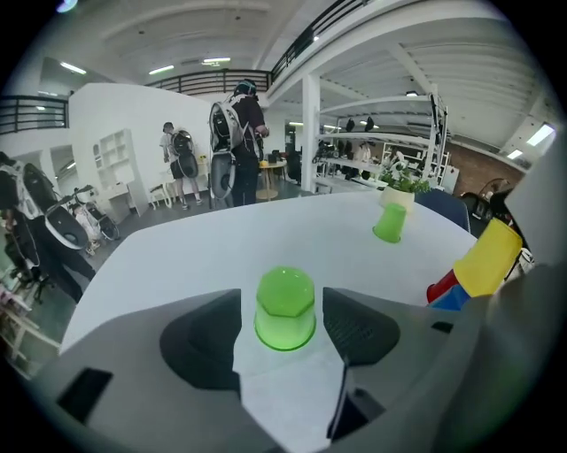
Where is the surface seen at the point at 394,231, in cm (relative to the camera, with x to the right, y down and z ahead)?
(25.5, 2.0, 24.9)

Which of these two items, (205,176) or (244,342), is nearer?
(244,342)

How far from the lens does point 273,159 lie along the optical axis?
5.810ft

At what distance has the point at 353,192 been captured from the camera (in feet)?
1.842

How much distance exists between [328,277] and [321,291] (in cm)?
2.9

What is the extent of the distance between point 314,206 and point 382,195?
27.5 centimetres

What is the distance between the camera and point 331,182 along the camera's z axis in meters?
2.401

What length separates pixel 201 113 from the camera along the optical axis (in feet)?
7.143

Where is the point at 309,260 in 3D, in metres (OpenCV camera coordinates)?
(0.051, 0.068, 0.230)

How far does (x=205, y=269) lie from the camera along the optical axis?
0.214 meters

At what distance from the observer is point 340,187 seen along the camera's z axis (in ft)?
7.225

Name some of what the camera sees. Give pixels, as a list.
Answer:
- green cup [286,308]

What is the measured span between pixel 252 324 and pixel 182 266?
175 mm

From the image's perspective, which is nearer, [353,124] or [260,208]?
[260,208]

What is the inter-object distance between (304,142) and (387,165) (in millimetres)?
2511

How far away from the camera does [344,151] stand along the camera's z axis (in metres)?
2.410

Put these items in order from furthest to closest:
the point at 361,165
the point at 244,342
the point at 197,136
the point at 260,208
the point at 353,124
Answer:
the point at 197,136 → the point at 353,124 → the point at 361,165 → the point at 260,208 → the point at 244,342

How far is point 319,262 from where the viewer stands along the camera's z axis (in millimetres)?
226
